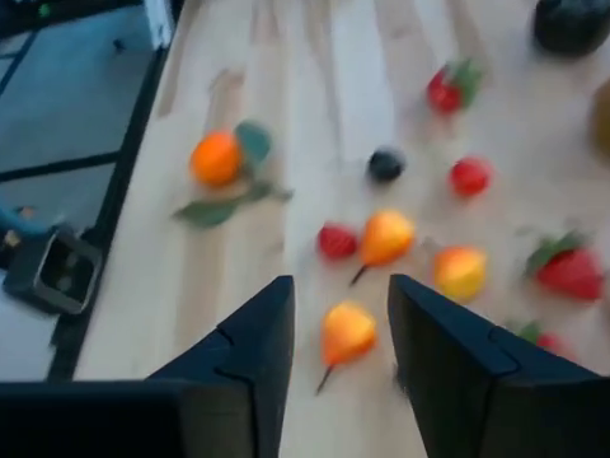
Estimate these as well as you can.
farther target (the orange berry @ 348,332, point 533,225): point 533,225
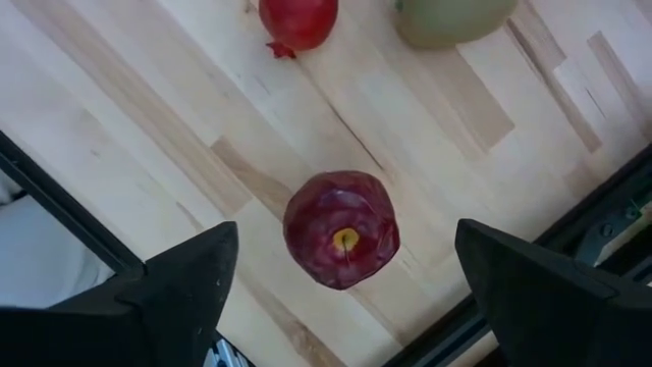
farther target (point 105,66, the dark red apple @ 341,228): point 105,66
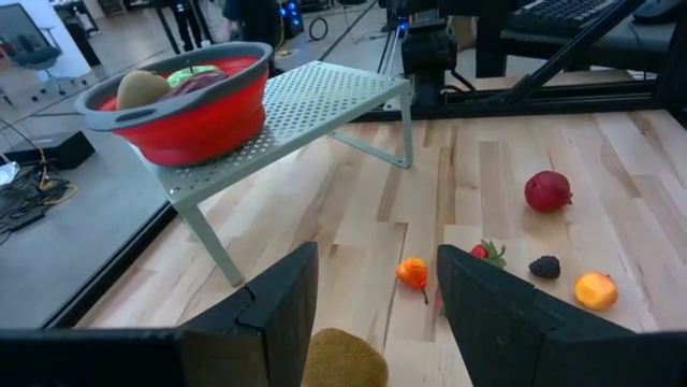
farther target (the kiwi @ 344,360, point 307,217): point 307,217
